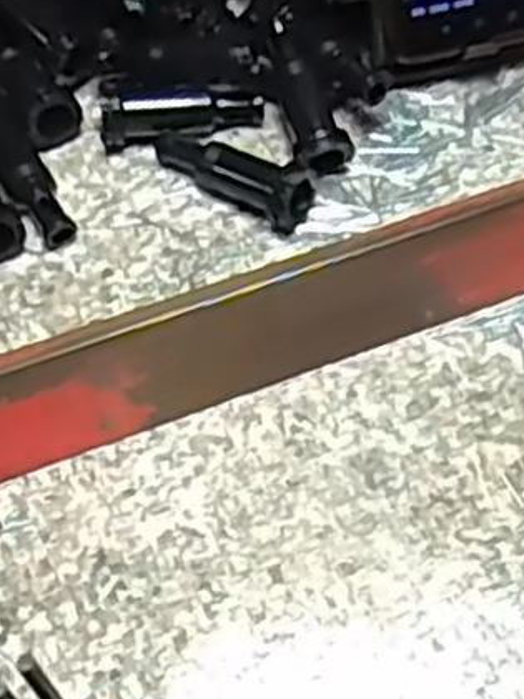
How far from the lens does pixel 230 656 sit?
34.4 cm

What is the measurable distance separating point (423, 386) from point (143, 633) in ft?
0.431

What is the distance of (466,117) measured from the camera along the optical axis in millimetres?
471

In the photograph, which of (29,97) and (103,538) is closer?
(103,538)

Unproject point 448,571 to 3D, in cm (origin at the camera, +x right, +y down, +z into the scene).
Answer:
(6.1, 7.3, 35.5)

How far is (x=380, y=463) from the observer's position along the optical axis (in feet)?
1.243

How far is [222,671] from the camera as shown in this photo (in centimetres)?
34.1

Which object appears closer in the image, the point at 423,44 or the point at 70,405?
the point at 70,405

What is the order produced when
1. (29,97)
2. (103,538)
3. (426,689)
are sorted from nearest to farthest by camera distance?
(426,689) < (103,538) < (29,97)

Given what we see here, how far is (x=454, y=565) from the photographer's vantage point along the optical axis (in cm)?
35.6

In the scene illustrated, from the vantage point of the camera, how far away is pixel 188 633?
0.349 metres

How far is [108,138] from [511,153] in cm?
16.6

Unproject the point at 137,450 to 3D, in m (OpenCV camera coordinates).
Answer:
(-0.043, 0.035, 0.386)

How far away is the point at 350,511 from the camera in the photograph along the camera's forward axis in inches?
14.53

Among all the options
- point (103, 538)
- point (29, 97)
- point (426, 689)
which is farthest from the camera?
point (29, 97)

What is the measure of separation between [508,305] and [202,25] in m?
0.181

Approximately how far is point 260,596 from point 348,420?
0.237ft

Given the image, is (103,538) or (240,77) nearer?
(103,538)

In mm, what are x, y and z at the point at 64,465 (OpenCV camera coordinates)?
(-68, 40, 384)

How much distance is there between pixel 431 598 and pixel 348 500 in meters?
0.044

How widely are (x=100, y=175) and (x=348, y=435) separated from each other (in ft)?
0.512

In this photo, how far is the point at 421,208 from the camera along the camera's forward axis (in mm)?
444

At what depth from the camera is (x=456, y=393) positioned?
1.290ft
